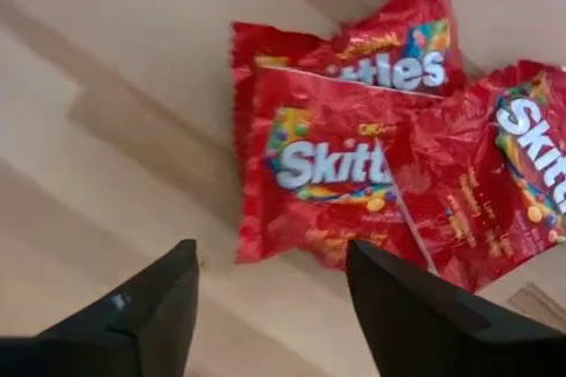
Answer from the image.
Q: A vertical line starts at the photo's centre and slides sideways. To cross the red candy @ x=490, y=155 before reaching a side edge, which way should it slide, left or right?
A: right
Q: Should someone behind the camera, looking the same way, grab the yellow candy @ x=535, y=213 with their right or left hand to avoid reaching across their body?
A: right
